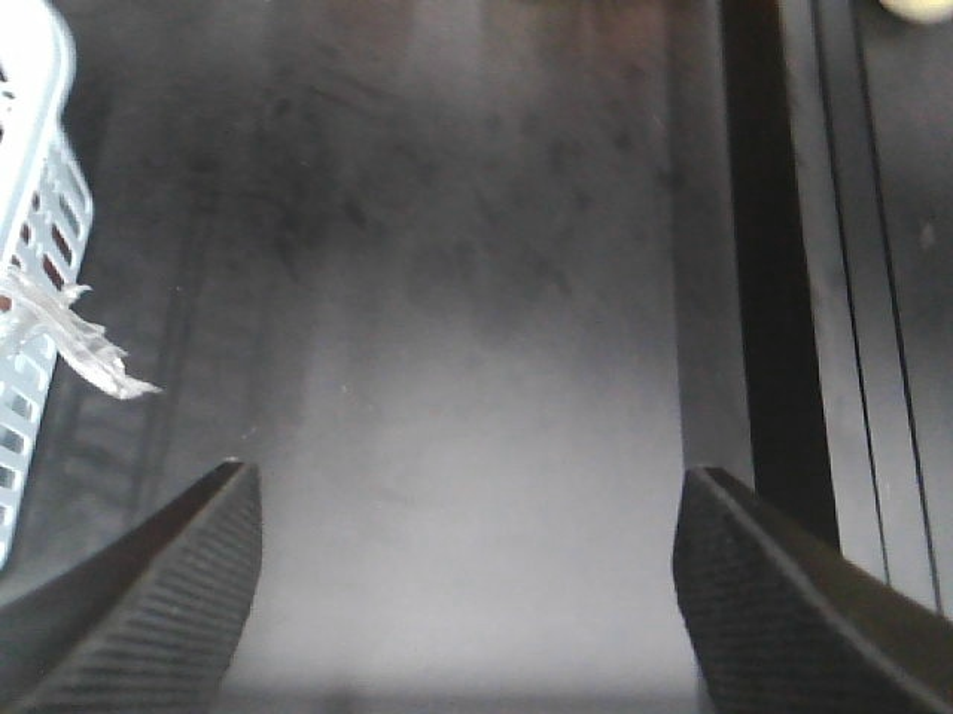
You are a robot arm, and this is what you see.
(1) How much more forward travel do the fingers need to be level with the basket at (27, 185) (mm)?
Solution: Close to 186 millimeters.
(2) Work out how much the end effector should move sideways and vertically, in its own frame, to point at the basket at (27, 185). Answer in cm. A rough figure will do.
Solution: Go 17 centimeters left and 2 centimeters up.
